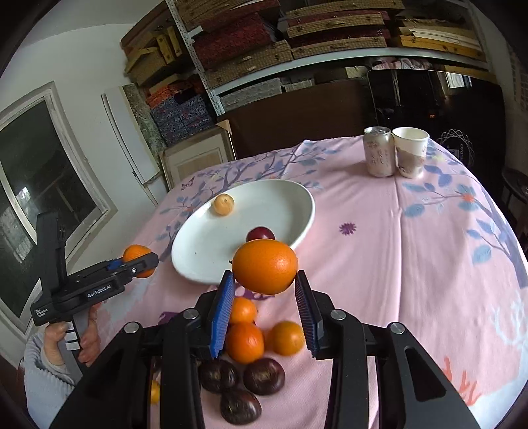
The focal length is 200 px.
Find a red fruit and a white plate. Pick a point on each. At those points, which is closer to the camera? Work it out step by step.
Red fruit: pixel (257, 233), depth ≈ 27.7 cm
White plate: pixel (208, 240), depth ≈ 37.1 cm
Depths: 27.7 < 37.1
Answer: red fruit
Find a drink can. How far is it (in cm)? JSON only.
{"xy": [378, 143], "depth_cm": 30.4}
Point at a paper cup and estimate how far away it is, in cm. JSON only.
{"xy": [409, 140], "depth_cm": 25.7}
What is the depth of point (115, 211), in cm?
113.1
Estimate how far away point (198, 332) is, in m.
0.071
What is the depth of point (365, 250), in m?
0.241
